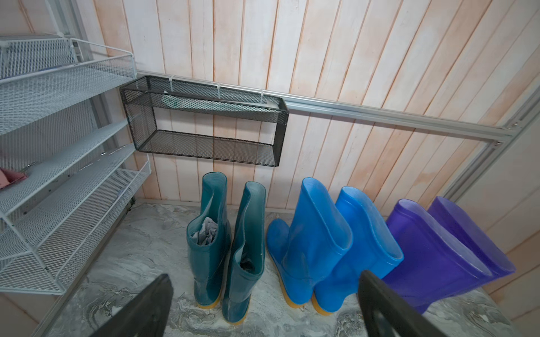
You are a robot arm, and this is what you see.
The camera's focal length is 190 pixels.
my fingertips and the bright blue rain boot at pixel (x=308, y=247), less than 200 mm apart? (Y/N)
N
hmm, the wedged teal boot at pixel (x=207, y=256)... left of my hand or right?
left
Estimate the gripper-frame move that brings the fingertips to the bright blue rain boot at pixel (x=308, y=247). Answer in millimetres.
82 mm to the right, 193 mm down, 197 mm forward
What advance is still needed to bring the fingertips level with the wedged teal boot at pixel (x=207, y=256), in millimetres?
about 133 mm
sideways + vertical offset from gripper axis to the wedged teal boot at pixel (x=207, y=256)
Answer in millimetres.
85 mm to the left, 140 mm down
